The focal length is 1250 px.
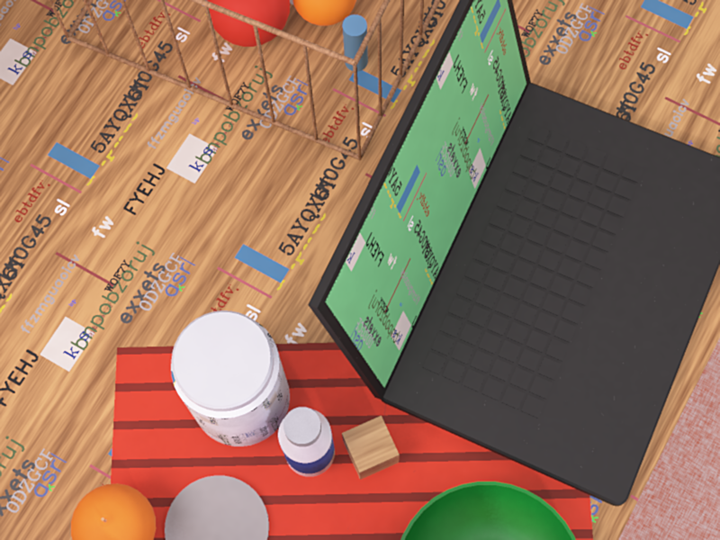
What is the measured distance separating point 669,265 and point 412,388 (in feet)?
0.863

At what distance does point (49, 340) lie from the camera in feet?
3.760

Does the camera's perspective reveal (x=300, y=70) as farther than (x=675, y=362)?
Yes

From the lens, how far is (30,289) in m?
1.163

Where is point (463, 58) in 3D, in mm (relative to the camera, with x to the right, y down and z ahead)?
(86, -175, 1032)

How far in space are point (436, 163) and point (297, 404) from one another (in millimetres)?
253

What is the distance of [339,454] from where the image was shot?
110.5cm

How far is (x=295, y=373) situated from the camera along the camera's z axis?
113.0cm

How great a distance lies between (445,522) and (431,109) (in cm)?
35.3

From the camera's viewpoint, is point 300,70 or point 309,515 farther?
point 300,70

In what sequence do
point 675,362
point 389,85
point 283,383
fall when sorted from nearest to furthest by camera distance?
1. point 283,383
2. point 675,362
3. point 389,85

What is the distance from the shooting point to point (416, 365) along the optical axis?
3.668ft

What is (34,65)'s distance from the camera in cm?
123.9

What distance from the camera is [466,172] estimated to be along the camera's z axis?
112.3 cm

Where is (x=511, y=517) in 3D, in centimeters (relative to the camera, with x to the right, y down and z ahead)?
(13.0, 21.3, 107.3)

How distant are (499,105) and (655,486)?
776mm

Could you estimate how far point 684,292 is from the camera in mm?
1135
